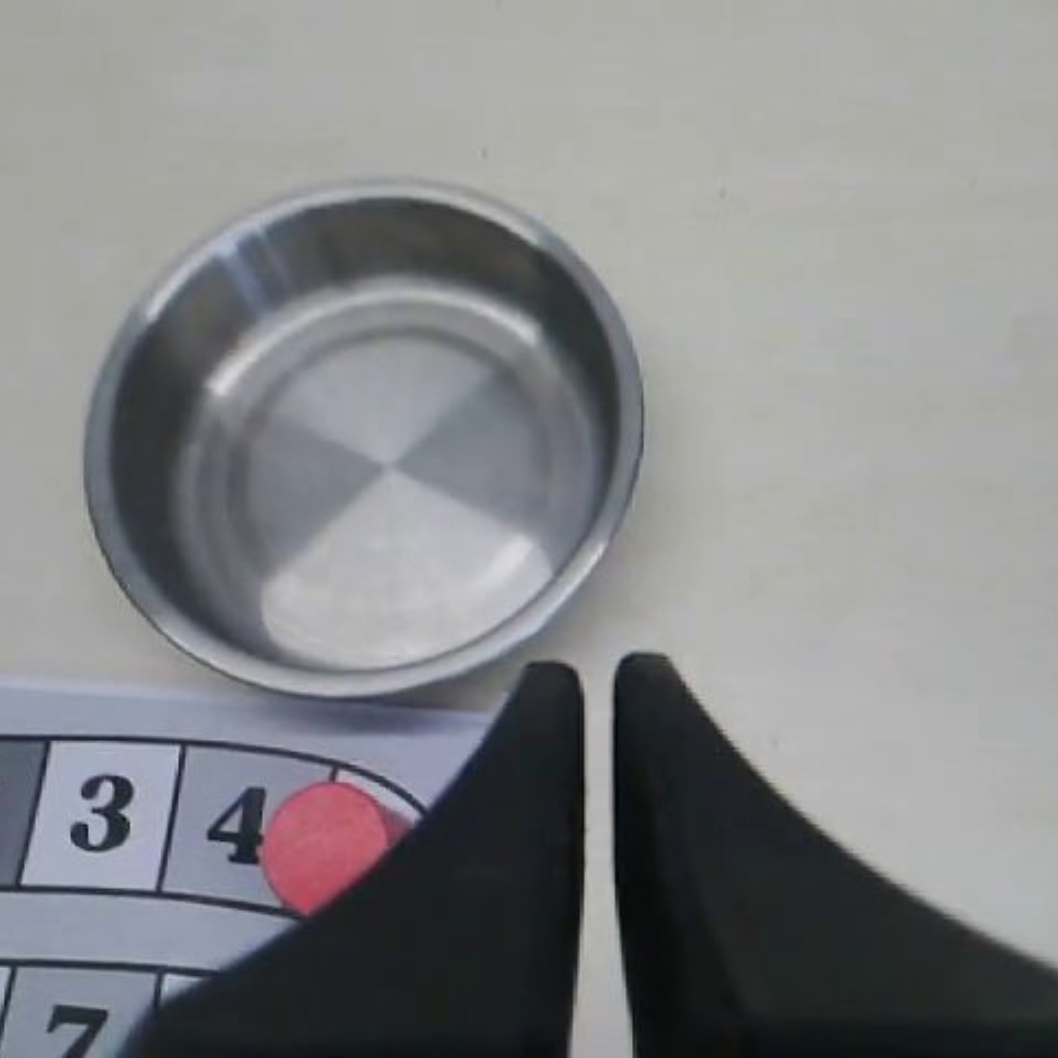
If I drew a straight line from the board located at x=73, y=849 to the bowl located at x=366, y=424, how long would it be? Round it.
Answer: 7 inches
